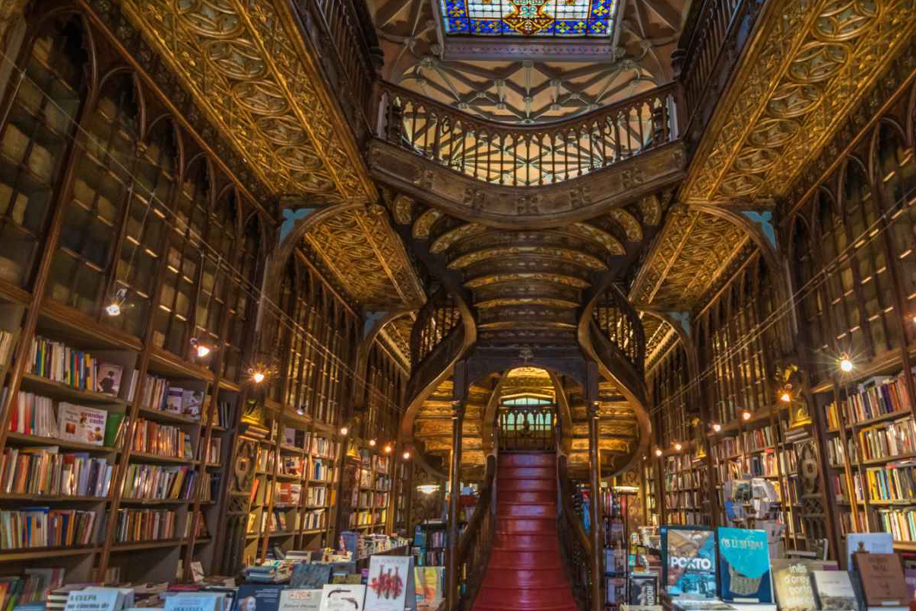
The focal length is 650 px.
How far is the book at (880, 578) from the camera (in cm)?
269.5
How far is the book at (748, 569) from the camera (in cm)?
257.0
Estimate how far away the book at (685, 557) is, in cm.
273.0
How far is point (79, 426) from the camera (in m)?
4.19
